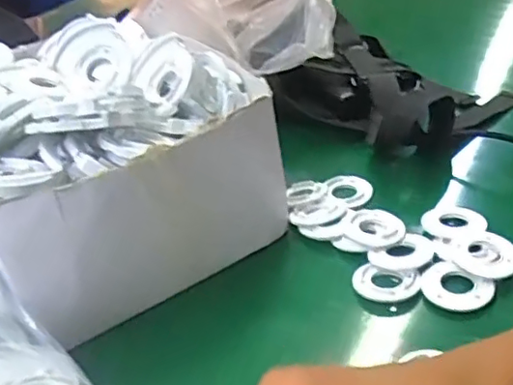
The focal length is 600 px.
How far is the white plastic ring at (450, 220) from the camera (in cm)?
42.2
